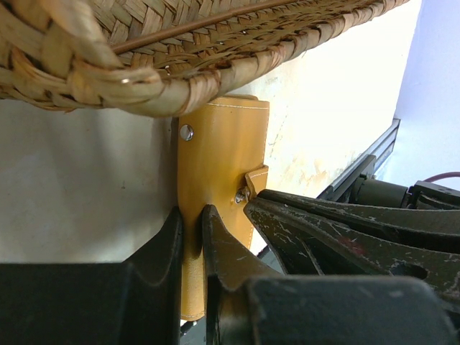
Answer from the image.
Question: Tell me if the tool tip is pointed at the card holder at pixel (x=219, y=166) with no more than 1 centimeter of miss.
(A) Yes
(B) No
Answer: B

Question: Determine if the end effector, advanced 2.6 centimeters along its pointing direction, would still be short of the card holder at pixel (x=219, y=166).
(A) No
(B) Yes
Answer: A

